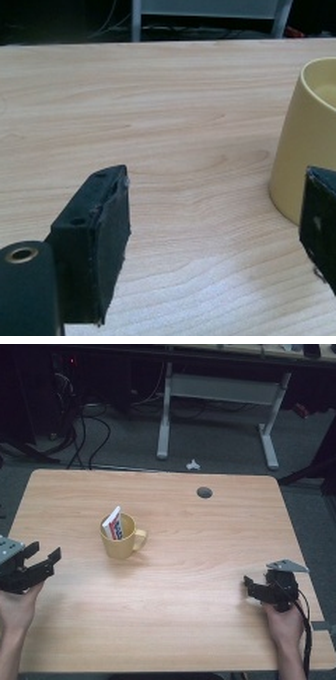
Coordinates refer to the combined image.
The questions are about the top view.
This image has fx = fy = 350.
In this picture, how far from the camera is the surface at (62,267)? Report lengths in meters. 0.073m
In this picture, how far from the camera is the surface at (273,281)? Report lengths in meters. 0.220m
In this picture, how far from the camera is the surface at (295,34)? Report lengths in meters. 2.175m
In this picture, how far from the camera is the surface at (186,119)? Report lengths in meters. 0.340m
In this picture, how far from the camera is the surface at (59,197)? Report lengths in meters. 0.256m
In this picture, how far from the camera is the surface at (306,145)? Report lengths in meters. 0.212m
